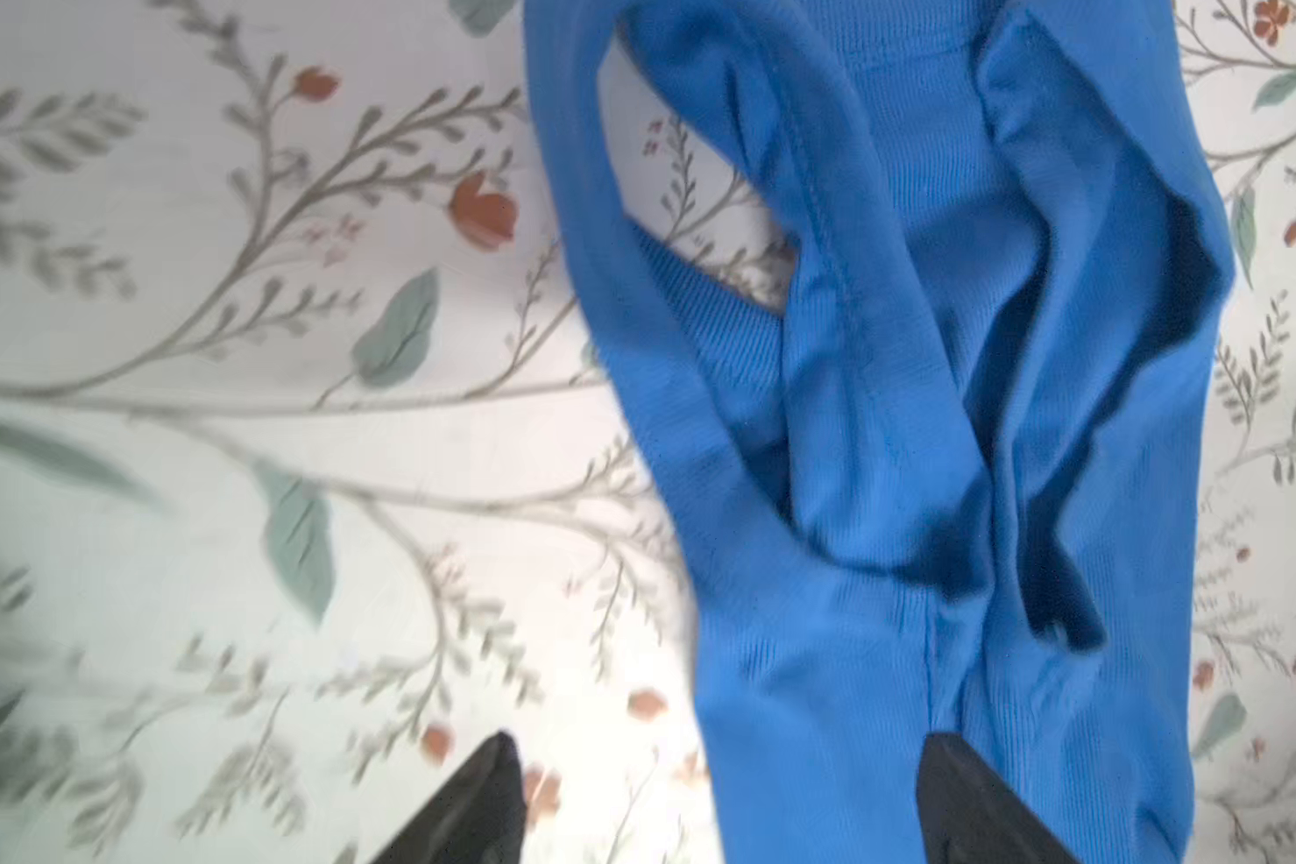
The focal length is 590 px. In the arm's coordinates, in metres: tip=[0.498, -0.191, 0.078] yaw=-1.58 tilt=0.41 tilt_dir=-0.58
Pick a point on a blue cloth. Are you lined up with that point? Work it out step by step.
Blue cloth: pixel (922, 452)
Spot straight below the gripper: (661, 586)
Error right in the picture: about 0.072 m
Error up in the picture: about 0.037 m
Picture right, in the arm's axes = (cos(yaw), sin(yaw)) = (cos(-1.58), sin(-1.58)) = (-0.009, -1.000)
Picture up, in the arm's axes = (-sin(yaw), cos(yaw)) = (1.000, -0.009)
Move = error right * picture right + error up * picture up = 0.072 * (-0.009, -1.000) + 0.037 * (1.000, -0.009) = (0.036, -0.072) m
New position = tip + move = (0.498, -0.191) + (0.036, -0.072) = (0.534, -0.263) m
Length of the move = sqrt(0.036^2 + (-0.072)^2) = 0.080 m
Lined up (within 0.02 m)? 0.080 >= 0.02, so no
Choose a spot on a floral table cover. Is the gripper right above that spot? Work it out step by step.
Floral table cover: pixel (308, 548)
Spot straight below the gripper: (661, 586)
Error right in the picture: about -0.086 m
Error up in the picture: about 0.018 m
Picture right, in the arm's axes = (cos(yaw), sin(yaw)) = (cos(-1.58), sin(-1.58)) = (-0.009, -1.000)
Picture up, in the arm's axes = (-sin(yaw), cos(yaw)) = (1.000, -0.009)
Move = error right * picture right + error up * picture up = -0.086 * (-0.009, -1.000) + 0.018 * (1.000, -0.009) = (0.019, 0.086) m
New position = tip + move = (0.498, -0.191) + (0.019, 0.086) = (0.517, -0.105) m
Length of the move = sqrt(0.019^2 + 0.086^2) = 0.088 m
Lined up (within 0.02 m)? 0.088 >= 0.02, so no
